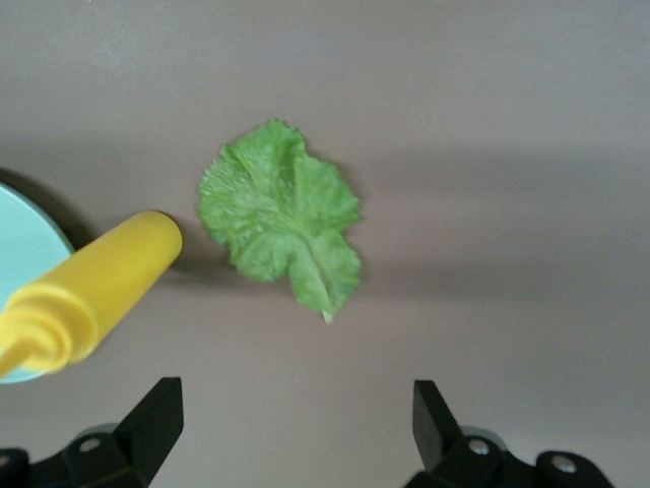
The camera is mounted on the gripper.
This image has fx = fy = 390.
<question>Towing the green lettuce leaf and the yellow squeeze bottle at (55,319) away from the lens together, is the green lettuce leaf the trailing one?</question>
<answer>No</answer>
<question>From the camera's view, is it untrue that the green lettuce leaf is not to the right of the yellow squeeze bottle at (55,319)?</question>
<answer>Yes</answer>
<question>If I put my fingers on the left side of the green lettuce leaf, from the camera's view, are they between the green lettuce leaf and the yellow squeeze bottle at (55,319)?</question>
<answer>Yes</answer>
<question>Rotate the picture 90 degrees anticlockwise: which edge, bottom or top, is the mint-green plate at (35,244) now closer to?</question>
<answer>Bottom</answer>
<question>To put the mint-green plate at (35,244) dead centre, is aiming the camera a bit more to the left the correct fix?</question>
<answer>Yes</answer>
